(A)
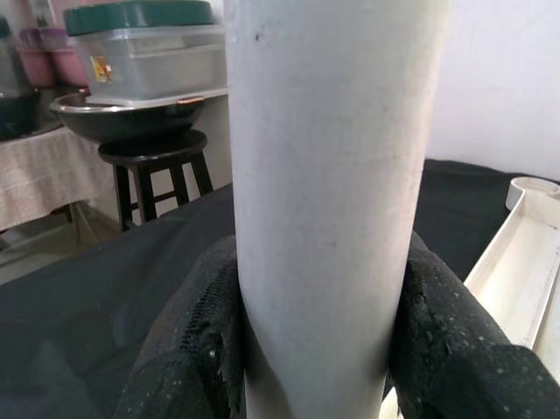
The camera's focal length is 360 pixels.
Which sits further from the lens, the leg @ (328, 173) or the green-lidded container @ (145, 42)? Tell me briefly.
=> I think the green-lidded container.
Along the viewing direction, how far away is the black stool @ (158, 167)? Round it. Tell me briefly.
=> The black stool @ (158, 167) sits about 86 centimeters away.
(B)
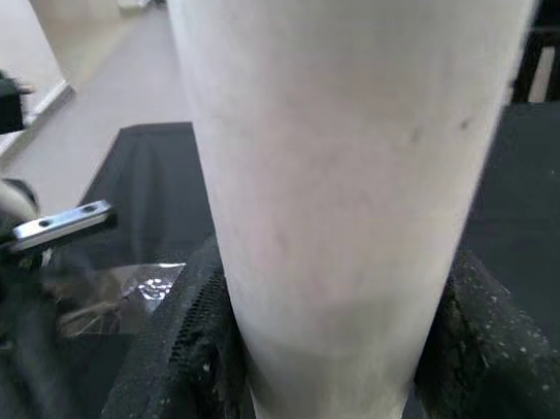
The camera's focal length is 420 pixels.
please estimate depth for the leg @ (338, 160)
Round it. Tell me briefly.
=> Depth: 5 centimeters.
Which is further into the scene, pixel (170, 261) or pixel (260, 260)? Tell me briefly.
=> Pixel (170, 261) is the more distant one.
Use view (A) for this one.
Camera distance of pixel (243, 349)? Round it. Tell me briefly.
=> About 7 centimeters.
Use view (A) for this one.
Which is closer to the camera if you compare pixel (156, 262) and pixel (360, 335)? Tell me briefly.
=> Pixel (360, 335) is closer.
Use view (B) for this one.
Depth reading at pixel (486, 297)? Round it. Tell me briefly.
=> Maybe 6 centimeters.
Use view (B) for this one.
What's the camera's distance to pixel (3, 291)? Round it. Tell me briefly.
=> The camera is 18 centimeters from pixel (3, 291).
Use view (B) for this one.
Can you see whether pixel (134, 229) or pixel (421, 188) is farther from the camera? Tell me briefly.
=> Pixel (134, 229) sits farther back.
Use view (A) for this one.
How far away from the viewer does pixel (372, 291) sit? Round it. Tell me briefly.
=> The camera is 6 centimeters from pixel (372, 291).
